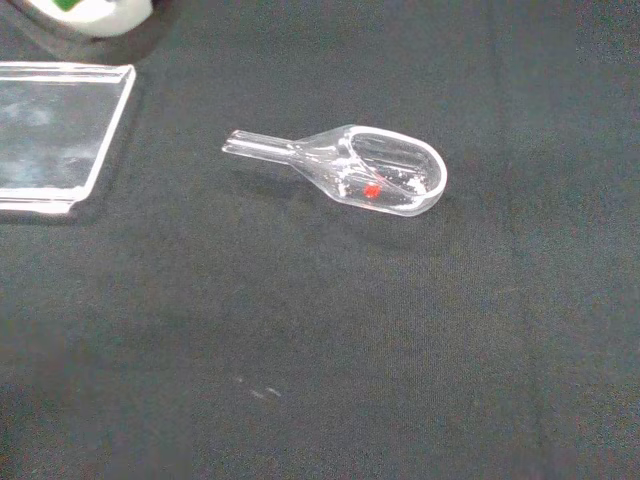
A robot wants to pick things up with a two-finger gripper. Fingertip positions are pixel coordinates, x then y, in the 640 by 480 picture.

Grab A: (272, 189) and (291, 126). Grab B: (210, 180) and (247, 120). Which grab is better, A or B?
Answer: A

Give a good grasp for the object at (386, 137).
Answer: [[314, 125], [320, 219]]

